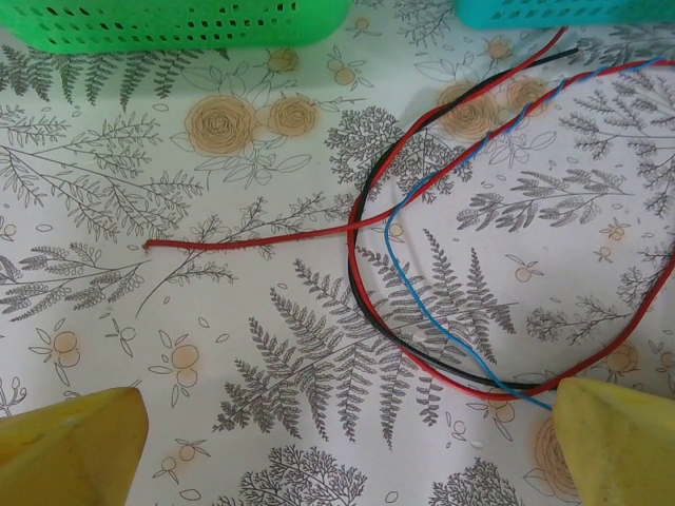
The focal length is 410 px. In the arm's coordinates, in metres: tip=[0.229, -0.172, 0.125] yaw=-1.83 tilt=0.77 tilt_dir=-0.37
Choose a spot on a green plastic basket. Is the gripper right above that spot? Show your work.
Green plastic basket: pixel (50, 25)
Where the gripper would land: (323, 395)
Offset right in the image ≈ -0.142 m
Offset up in the image ≈ 0.179 m
Image right, in the arm's axes = (cos(yaw), sin(yaw)) = (cos(-1.83), sin(-1.83)) = (-0.256, -0.967)
Image up, in the arm's axes = (-sin(yaw), cos(yaw)) = (0.967, -0.256)
Move = offset right × image right + offset up × image up = -0.142 × (-0.256, -0.967) + 0.179 × (0.967, -0.256) = (0.209, 0.091) m
Goal = tip + move = (0.229, -0.172) + (0.209, 0.091) = (0.438, -0.081) m
Length of the move = √(0.209² + 0.091²) = 0.228 m
Lined up (within 0.02 m)? 0.228 ≥ 0.02, so no
